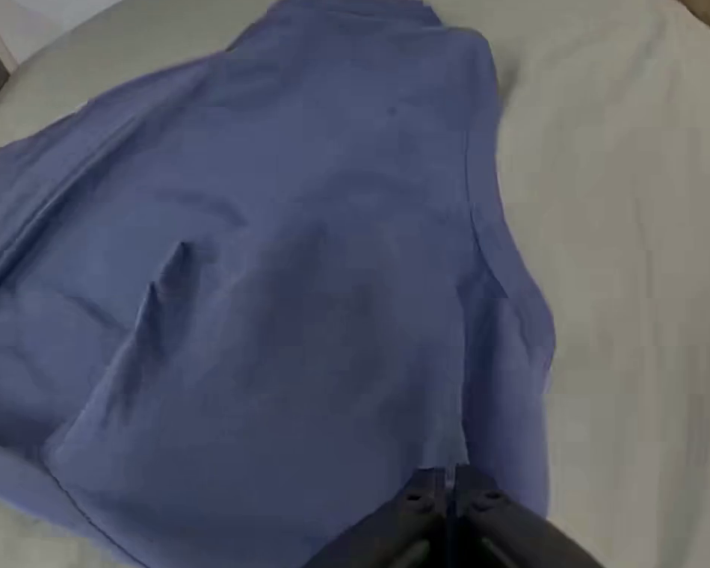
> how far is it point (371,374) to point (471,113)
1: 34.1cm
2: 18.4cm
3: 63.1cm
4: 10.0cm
2
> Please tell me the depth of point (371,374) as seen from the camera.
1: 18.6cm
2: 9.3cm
1
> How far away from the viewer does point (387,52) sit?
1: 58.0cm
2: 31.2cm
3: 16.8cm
2
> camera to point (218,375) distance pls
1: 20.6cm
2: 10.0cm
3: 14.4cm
1
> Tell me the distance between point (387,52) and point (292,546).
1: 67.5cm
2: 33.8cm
2
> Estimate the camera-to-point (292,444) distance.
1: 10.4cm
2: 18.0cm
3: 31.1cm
2
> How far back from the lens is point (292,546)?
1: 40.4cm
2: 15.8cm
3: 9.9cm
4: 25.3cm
2
